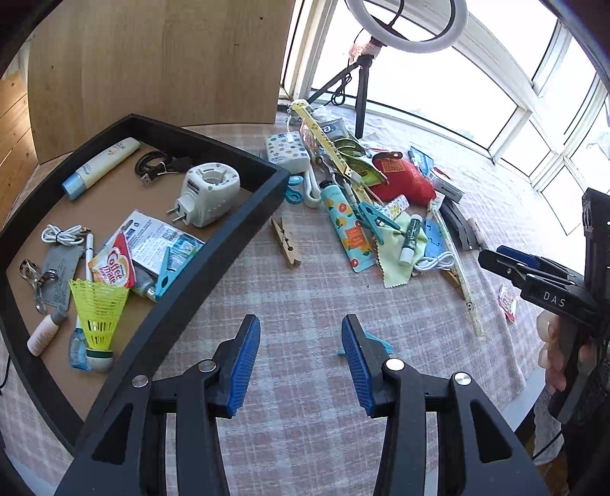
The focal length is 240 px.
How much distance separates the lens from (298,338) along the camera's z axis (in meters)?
0.202

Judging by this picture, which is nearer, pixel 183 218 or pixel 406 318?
pixel 183 218

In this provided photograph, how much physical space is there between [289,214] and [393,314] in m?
0.163

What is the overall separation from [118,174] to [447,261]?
1.575 ft

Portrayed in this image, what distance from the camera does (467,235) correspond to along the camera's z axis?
0.318 m

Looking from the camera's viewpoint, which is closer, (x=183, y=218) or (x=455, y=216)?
(x=183, y=218)

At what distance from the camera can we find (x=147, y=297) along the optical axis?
17.6cm

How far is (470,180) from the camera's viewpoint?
1.584ft

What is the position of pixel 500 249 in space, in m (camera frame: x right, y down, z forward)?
(0.232, -0.011, 0.199)

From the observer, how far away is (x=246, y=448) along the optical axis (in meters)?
0.141

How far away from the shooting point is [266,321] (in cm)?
20.3

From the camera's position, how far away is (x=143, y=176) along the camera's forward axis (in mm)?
232

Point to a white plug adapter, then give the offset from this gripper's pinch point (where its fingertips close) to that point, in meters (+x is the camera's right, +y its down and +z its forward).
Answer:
(208, 195), offset (-0.085, -0.093, 0.068)

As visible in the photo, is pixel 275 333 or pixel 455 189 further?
pixel 455 189

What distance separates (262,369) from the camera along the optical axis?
0.181 metres

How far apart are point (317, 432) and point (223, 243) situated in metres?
0.179

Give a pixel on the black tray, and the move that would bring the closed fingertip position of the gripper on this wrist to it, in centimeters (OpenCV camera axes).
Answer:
[236,237], offset (-5.6, -5.4, 7.0)

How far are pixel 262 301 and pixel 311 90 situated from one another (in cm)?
52.2

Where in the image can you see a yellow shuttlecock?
(99,305)

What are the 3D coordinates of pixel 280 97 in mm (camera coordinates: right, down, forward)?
(-48, -367, 439)

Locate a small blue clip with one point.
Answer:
(382, 341)
